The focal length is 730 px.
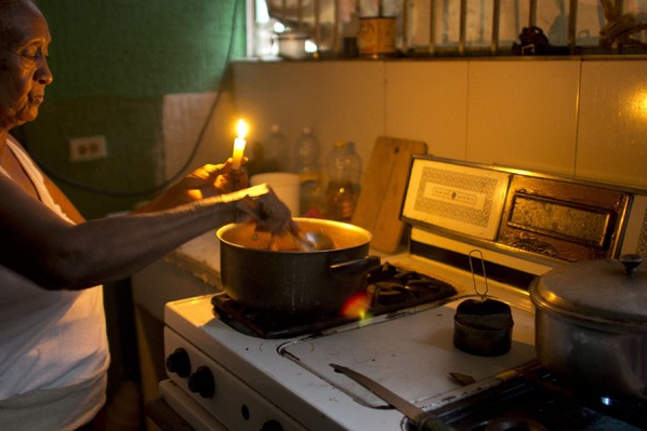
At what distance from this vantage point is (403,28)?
2.15m

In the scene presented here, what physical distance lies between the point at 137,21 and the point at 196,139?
471 mm

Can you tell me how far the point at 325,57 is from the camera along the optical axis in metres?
2.31

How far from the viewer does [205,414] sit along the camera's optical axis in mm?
1387

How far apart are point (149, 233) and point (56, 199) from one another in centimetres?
47

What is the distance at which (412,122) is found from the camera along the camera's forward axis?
6.53 feet

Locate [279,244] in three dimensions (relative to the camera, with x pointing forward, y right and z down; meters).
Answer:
(1.53, -0.09, 0.06)

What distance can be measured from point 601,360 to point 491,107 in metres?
0.88

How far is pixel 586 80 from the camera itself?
1566mm

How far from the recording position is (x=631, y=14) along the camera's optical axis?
159 cm

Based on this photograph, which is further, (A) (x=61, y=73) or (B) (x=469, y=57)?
(A) (x=61, y=73)

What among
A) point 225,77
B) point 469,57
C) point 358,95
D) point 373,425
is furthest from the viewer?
point 225,77

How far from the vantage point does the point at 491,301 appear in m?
1.35

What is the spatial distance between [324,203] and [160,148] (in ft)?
2.39

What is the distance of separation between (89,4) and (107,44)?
139 mm

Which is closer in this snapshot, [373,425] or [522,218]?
[373,425]

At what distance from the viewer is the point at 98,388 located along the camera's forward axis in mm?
1379

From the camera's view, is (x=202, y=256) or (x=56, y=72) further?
(x=56, y=72)

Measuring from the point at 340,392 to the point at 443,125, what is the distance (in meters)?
0.98

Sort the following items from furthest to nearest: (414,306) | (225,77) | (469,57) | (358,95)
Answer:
1. (225,77)
2. (358,95)
3. (469,57)
4. (414,306)

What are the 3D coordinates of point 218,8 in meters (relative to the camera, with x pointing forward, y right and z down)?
(2.69, -0.39, -0.76)

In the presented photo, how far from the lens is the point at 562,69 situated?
161 cm

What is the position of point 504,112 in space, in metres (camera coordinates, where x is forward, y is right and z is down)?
(1.74, 0.43, -0.24)
